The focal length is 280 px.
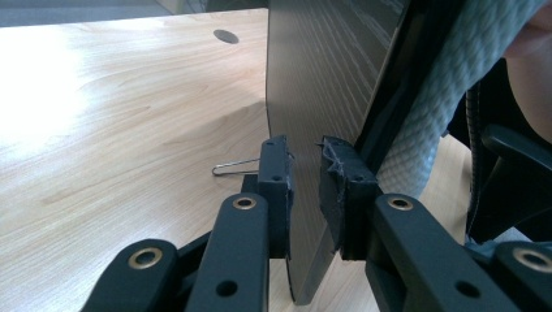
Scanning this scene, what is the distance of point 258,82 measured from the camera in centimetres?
46.5

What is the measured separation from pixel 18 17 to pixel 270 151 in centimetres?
176.8

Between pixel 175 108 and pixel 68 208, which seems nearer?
pixel 68 208

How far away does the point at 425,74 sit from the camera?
0.075m

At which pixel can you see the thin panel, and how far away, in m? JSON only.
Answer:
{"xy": [326, 78], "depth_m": 0.148}

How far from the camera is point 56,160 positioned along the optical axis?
0.249m

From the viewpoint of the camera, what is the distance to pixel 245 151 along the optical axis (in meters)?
0.346

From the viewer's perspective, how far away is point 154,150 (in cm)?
29.6

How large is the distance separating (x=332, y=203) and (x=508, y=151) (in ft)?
1.476

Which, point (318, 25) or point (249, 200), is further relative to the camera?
point (318, 25)

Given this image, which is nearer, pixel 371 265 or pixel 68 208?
pixel 371 265

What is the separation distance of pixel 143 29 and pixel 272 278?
42.0cm

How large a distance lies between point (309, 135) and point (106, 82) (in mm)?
279

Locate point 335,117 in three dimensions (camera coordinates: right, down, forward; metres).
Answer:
(0.028, -0.017, 0.128)

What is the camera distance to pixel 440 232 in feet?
0.201

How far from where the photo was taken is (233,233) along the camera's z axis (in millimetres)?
62

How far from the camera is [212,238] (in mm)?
61

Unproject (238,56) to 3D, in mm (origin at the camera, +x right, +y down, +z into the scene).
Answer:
(-63, -175, 498)
